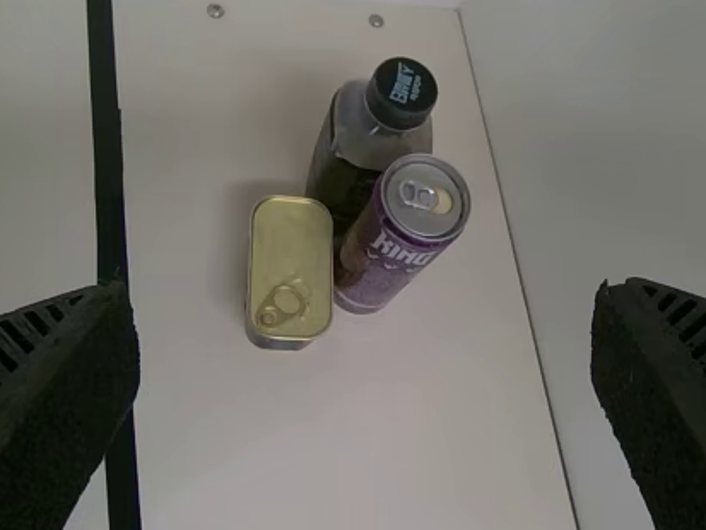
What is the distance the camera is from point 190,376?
46.4 centimetres

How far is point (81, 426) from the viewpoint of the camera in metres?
0.094

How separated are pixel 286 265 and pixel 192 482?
0.498 ft

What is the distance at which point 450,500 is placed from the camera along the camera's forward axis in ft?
1.561

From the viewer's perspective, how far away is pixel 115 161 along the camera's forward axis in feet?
1.649

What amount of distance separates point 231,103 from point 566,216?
0.276 meters

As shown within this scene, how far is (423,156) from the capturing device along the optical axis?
0.387 meters

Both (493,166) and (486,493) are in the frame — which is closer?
(486,493)

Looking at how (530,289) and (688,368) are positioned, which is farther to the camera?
(530,289)

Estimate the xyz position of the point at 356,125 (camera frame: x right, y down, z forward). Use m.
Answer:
(0.003, -0.085, 0.409)

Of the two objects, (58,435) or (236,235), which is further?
(236,235)

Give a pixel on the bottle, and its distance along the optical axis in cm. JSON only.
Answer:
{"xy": [370, 130], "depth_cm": 40.4}

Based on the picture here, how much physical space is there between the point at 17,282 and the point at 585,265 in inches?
15.26

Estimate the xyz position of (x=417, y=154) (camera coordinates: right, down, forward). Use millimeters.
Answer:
(38, -64, 388)

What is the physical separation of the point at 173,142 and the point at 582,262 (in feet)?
1.040

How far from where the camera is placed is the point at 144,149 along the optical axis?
511 millimetres

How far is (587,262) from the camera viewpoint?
0.473 m

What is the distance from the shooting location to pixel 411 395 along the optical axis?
0.495 meters
